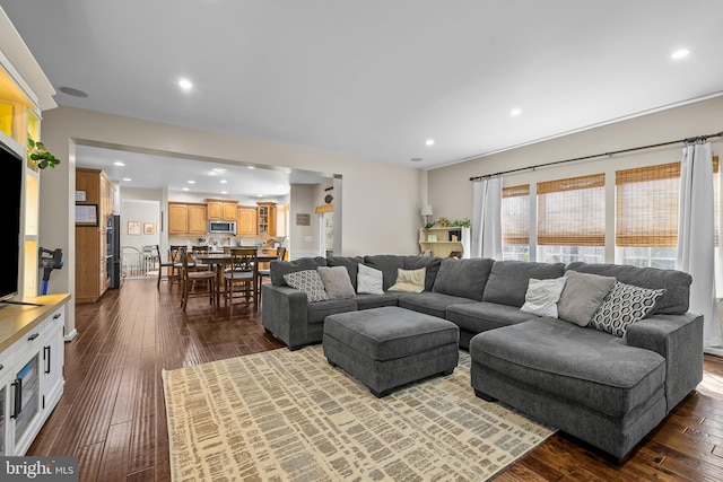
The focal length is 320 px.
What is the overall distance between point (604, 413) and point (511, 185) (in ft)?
13.3

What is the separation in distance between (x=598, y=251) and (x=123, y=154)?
7.57 meters

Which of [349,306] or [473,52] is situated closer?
[473,52]

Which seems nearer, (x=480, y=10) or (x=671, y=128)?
(x=480, y=10)

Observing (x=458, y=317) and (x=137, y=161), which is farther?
(x=137, y=161)

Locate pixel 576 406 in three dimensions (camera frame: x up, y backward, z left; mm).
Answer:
(-916, -1771, -1187)

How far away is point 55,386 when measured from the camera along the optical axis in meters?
2.19

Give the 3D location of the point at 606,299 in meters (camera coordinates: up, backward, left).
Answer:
(-0.47, -2.56, -1.95)

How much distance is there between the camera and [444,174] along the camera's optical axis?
623cm

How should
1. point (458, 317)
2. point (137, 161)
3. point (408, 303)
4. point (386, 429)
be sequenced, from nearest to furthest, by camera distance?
point (386, 429) < point (458, 317) < point (408, 303) < point (137, 161)

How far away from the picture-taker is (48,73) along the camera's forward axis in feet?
9.32

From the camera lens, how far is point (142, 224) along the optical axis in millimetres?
10266

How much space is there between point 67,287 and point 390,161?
16.3 ft

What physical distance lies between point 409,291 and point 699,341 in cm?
269

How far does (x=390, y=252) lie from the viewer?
20.2 ft

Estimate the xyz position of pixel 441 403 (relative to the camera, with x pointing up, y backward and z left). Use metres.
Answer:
(-1.14, -2.24, -0.56)

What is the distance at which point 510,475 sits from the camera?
1.57 meters

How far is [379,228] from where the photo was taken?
597 cm

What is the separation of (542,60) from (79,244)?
24.4 feet

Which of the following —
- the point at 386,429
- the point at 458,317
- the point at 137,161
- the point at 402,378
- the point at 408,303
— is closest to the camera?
the point at 386,429

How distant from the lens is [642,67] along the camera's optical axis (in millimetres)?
2680

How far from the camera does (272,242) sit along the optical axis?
1074cm

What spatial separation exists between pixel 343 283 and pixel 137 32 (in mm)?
2944
